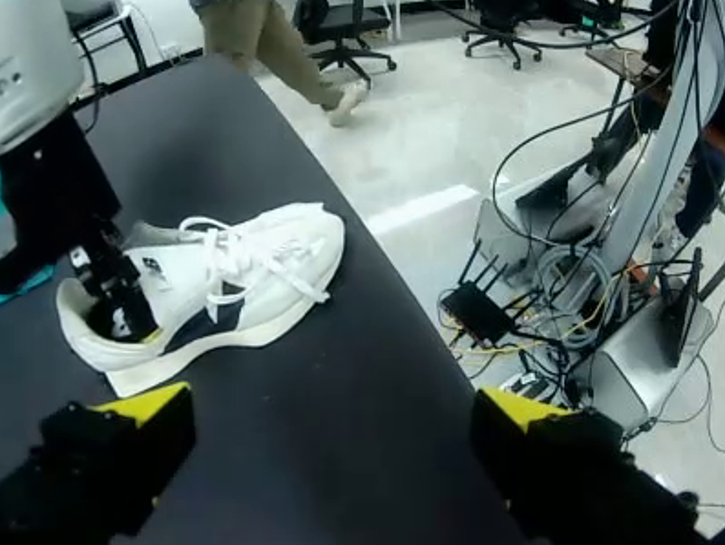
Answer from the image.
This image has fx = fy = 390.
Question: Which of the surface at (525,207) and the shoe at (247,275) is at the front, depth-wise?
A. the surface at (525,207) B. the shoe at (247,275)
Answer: B

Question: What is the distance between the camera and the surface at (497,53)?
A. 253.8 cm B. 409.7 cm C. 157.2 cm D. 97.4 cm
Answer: A

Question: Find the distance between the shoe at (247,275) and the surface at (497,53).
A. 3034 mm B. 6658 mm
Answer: A

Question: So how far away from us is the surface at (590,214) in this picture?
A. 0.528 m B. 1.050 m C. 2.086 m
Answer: B

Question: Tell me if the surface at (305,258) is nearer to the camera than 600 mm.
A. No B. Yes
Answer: B

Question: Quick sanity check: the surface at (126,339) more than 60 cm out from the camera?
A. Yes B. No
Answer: B

